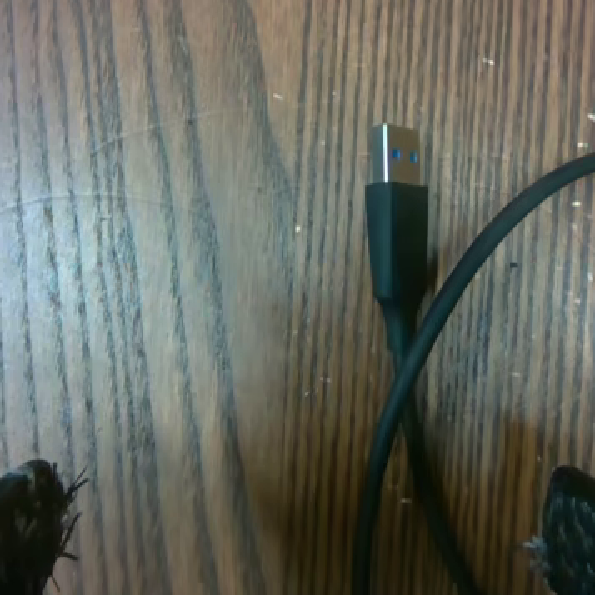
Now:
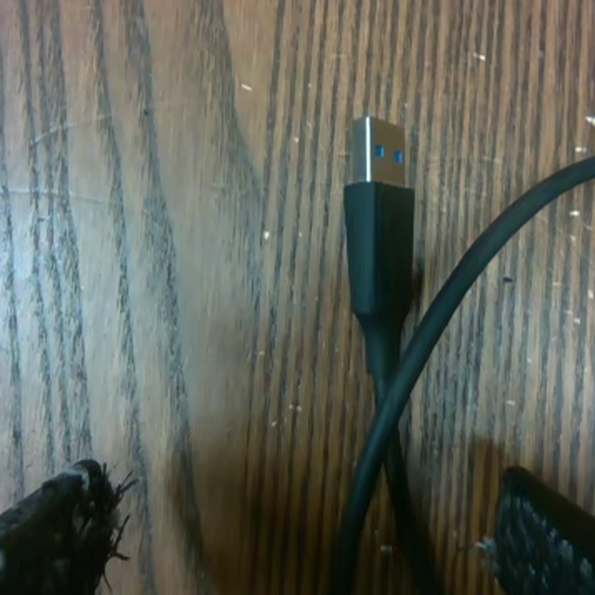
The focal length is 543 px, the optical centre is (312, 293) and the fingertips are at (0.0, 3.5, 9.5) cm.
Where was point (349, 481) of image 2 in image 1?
[371, 444]
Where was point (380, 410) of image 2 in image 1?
[399, 382]
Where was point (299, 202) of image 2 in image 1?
[326, 199]
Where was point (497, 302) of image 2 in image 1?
[504, 285]
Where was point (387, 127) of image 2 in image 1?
[403, 132]
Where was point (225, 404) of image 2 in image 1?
[265, 376]
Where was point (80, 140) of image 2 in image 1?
[134, 148]
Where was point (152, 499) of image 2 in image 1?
[204, 457]
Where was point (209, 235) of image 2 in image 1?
[247, 230]
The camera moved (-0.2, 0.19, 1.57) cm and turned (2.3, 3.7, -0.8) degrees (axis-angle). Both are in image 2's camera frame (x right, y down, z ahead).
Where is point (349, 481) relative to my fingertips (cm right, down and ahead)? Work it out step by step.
Match in image 1: (371, 444)
Lens distortion: small, but the shift is too small to rely on once the turn is undone
Depth ≈ 11.1 cm
Right of the camera = (x - centre x) · depth / focal length = (349 - 312) · 11.1 / 543 = 0.8 cm
Down from the camera = (y - centre y) · depth / focal length = (481 - 293) · 11.1 / 543 = 3.8 cm
From the fingertips = (right, down, depth) - fingertips = (0.8, 3.8, 11.1) - (0.0, 3.5, 9.5) = (0.8, 0.3, 1.6) cm
Between the fingers? maybe
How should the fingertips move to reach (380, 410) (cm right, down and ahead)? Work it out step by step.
Match in image 1: (399, 382)
Lens distortion: small
With the camera's turn undone = (399, 382) rotated by (-2.3, -3.7, 0.8) degrees = (362, 405)
Shift in x = 362 - 380 = -18 px
Pixels from centre = 362 - 312 = 50 px
Depth = (focal length · move right - pixels from centre · move ahead) / shift = (543 · (-0.2) - 50 · 1.57) / (-18) = (-108.6 - 78.5) / (-18) = -187.1 / (-18) = 10.4 cm
Right of the camera = (x - centre x) · depth / focal length = (380 - 312) · 10.4 / 543 = 1.3 cm
Down from the camera = (y - centre y) · depth / focal length = (410 - 293) · 10.4 / 543 = 2.2 cm
From the fingertips = (right, down, depth) - fingertips = (1.3, 2.2, 10.4) - (0.0, 3.5, 9.5) = (1.3, -1.3, 0.9) cm
Between the fingers? maybe
